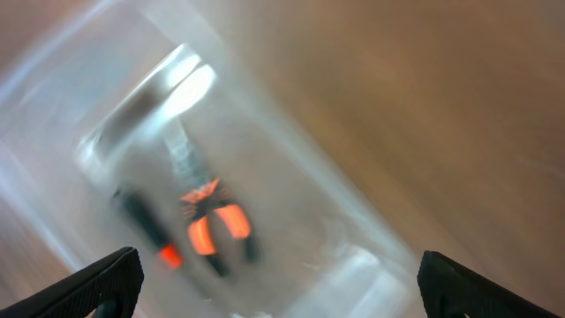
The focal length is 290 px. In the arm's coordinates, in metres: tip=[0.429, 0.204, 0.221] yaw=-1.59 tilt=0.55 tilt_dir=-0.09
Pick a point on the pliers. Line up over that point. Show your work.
Pliers: pixel (203, 237)
Going straight down, the gripper lands at: (272, 213)
Offset right in the picture: about -0.078 m
Offset up in the picture: about -0.026 m
Picture right, in the arm's axes = (cos(yaw), sin(yaw)) = (cos(-1.59), sin(-1.59)) = (-0.019, -1.000)
Picture up, in the arm's axes = (-sin(yaw), cos(yaw)) = (1.000, -0.019)
Move = offset right * picture right + offset up * picture up = -0.078 * (-0.019, -1.000) + (-0.026) * (1.000, -0.019) = (-0.025, 0.078) m
New position = tip + move = (0.429, 0.204) + (-0.025, 0.078) = (0.404, 0.282) m
Distance to move = sqrt((-0.025)^2 + 0.078^2) = 0.082 m
Lined up before the move (within 0.02 m)? 0.082 >= 0.02, so no
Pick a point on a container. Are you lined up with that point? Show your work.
Container: pixel (371, 264)
Going straight down, the gripper lands at: (272, 213)
Offset right in the picture: about 0.111 m
Offset up in the picture: about -0.057 m
Picture right, in the arm's axes = (cos(yaw), sin(yaw)) = (cos(-1.59), sin(-1.59)) = (-0.019, -1.000)
Picture up, in the arm's axes = (-sin(yaw), cos(yaw)) = (1.000, -0.019)
Move = offset right * picture right + offset up * picture up = 0.111 * (-0.019, -1.000) + (-0.057) * (1.000, -0.019) = (-0.059, -0.110) m
New position = tip + move = (0.429, 0.204) + (-0.059, -0.110) = (0.370, 0.094) m
Distance to move = sqrt((-0.059)^2 + (-0.110)^2) = 0.125 m
Lined up (within 0.02 m)? 0.125 >= 0.02, so no
